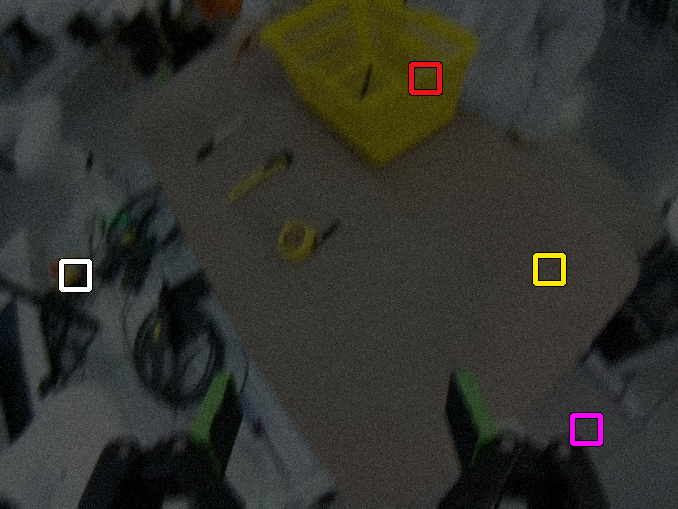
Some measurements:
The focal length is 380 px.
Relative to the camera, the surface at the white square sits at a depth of 85.9 centimetres.
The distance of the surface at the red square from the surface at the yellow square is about 34.7 centimetres.
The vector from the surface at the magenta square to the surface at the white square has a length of 176.6 centimetres.
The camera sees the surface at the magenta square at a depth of 114.7 centimetres.
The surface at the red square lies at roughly 51.0 centimetres from the camera.
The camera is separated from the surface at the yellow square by 54.0 centimetres.
